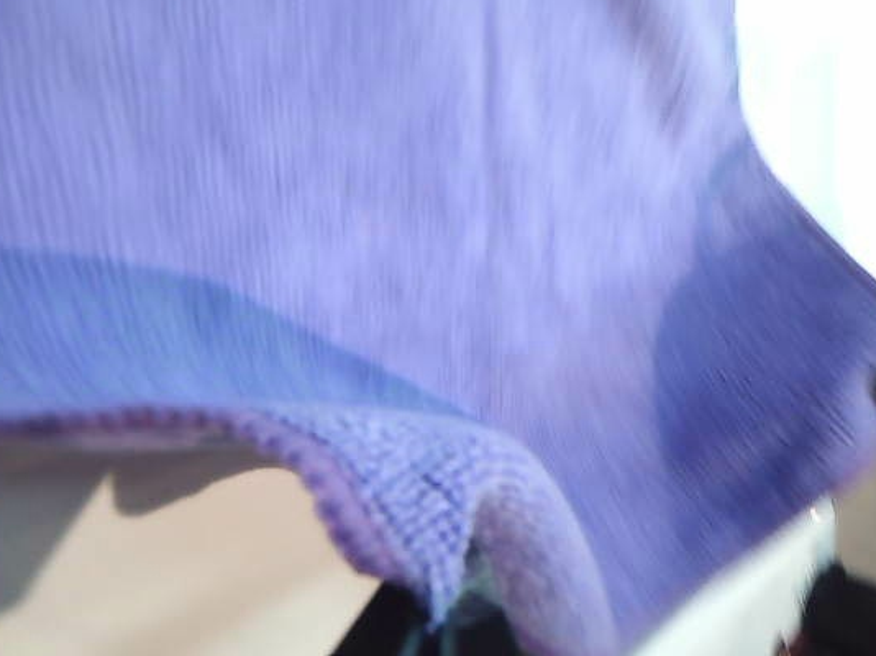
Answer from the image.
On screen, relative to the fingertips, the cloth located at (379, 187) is higher.
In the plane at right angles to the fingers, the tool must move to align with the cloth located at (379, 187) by 2.5 centimeters to the left and 0.8 centimeters up.
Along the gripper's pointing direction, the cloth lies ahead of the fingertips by 10.2 centimeters.
